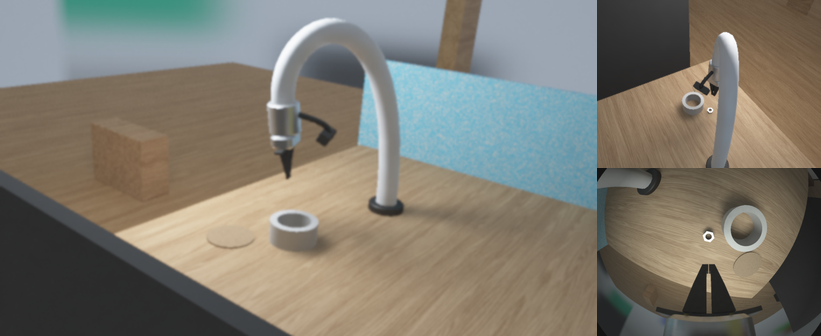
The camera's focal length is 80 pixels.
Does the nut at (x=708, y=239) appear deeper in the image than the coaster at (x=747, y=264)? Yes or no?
no

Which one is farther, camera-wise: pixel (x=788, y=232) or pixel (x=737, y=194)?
pixel (x=788, y=232)

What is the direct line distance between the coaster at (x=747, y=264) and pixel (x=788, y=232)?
20.0 centimeters

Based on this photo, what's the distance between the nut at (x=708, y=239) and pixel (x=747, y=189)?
17.3 centimeters

